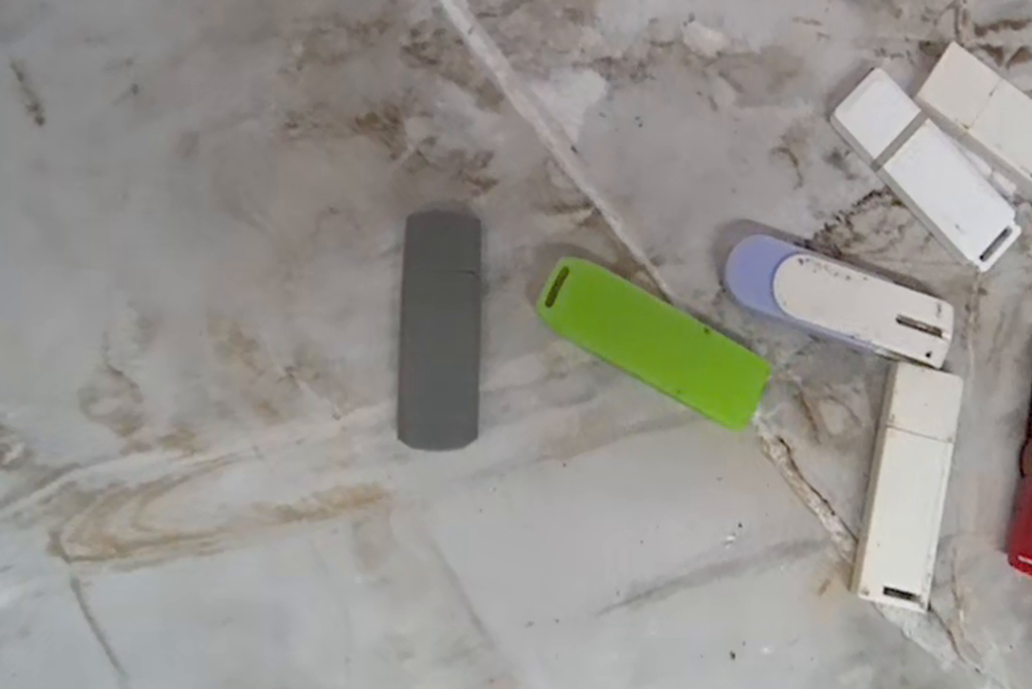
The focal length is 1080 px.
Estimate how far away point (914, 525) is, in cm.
26.3
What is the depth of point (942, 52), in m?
0.288
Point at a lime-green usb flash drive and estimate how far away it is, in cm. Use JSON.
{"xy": [650, 339], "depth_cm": 26.0}
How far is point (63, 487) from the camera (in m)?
0.250
